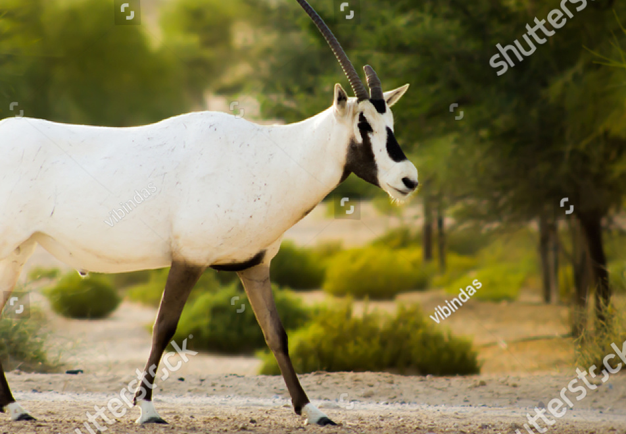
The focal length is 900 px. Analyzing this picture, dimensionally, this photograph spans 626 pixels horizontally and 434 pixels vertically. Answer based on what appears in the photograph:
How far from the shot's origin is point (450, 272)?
30018mm

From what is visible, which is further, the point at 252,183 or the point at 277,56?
the point at 277,56

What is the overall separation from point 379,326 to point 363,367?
836 millimetres

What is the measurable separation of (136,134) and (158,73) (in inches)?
1207

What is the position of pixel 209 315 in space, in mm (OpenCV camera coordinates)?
(-2007, 1902, 17426)

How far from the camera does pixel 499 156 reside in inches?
600

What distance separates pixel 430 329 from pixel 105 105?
2542cm

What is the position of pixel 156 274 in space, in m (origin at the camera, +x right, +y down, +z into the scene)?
(-4.68, 1.73, 26.92)

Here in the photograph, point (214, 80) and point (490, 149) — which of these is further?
point (214, 80)

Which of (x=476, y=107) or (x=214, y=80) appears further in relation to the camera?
(x=214, y=80)

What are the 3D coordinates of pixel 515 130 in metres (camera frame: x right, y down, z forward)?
(3.17, -1.36, 14.01)

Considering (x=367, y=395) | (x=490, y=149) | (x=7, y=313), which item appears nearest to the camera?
(x=367, y=395)

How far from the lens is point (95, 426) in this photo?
256 inches

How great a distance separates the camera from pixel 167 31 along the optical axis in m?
43.7

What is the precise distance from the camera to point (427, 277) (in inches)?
1084

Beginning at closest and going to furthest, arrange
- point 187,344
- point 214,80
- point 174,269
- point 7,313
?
point 174,269, point 7,313, point 187,344, point 214,80

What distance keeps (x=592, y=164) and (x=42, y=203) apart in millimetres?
9857

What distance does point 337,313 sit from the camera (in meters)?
12.2

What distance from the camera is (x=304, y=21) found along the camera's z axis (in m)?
12.9

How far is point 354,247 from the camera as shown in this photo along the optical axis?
104 ft

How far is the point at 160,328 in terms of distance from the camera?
6.56 meters

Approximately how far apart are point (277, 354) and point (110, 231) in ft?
5.18

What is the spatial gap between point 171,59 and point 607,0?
26157 mm
